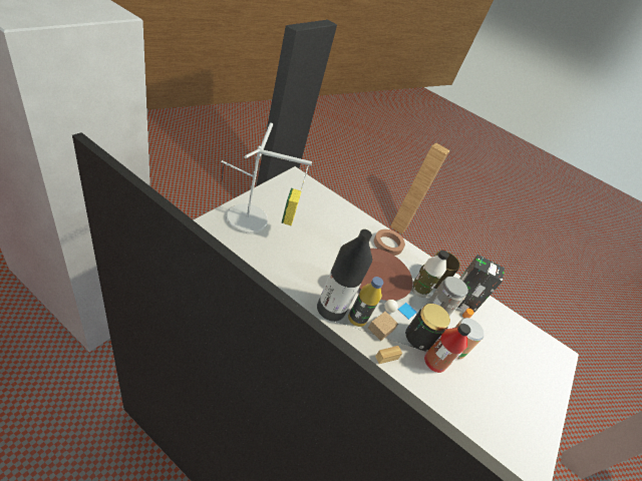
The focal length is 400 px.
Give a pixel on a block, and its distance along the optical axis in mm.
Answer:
(388, 355), 1072 mm

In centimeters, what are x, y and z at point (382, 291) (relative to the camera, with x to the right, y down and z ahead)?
(19.5, 16.0, 127.1)

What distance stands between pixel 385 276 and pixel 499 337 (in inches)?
15.74

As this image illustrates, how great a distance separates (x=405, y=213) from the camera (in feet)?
9.571

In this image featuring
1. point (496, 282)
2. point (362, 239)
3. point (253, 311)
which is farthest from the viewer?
point (496, 282)

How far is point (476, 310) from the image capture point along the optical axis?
128.6cm

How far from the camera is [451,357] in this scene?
105.4 centimetres

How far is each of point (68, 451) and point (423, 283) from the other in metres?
1.488

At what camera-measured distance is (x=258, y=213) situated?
1.364 meters

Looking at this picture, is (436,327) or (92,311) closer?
(436,327)

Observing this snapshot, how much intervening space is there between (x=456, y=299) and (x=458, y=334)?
0.176 metres

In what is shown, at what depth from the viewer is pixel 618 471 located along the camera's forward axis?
2084 mm

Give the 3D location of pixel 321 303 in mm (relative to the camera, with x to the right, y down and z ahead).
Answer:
(1, 176, 1129)

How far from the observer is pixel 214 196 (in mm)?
2785

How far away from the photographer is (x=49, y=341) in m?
1.816

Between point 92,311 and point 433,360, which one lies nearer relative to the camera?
point 433,360

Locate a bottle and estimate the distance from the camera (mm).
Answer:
(429,275), 1233 mm

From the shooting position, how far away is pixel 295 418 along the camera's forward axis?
801mm

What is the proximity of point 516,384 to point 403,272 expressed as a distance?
460 millimetres
